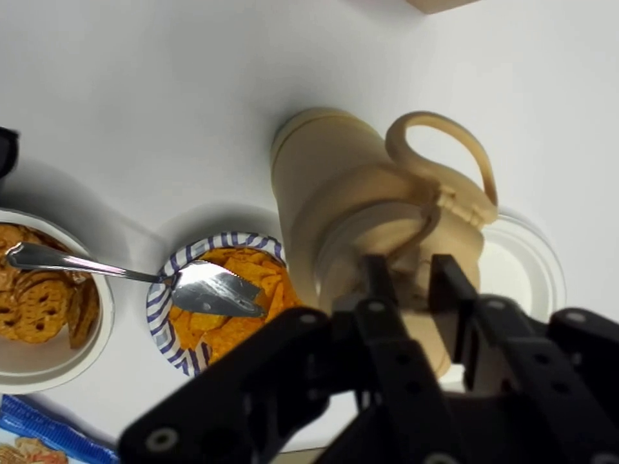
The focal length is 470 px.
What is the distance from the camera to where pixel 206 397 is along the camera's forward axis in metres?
0.093

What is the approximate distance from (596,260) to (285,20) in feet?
1.271

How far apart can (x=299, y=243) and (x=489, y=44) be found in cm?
29.0

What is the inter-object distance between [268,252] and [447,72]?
216 millimetres

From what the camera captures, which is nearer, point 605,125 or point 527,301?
point 605,125

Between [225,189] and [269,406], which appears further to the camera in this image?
[225,189]

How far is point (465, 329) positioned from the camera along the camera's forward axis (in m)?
0.133

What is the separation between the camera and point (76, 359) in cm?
39.4

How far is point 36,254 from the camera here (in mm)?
336

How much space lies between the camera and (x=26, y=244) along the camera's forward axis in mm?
329

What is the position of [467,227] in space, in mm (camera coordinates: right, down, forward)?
(60, -2, 180)

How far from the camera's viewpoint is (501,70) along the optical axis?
15.92 inches

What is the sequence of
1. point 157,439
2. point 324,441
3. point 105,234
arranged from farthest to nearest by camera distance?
point 324,441 > point 105,234 > point 157,439

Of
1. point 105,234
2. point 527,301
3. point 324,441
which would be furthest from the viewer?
point 324,441

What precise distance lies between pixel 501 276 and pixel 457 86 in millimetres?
197

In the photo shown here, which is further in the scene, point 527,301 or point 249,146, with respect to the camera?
point 527,301

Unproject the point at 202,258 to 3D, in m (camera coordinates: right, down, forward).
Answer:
(-0.092, 0.023, 0.410)

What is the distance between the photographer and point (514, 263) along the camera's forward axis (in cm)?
47.3

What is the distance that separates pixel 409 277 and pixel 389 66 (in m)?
0.274

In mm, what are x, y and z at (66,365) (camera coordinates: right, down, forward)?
(-201, 110, 396)

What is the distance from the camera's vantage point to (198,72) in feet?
1.241

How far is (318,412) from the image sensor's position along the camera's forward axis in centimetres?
12.3

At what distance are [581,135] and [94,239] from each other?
449mm
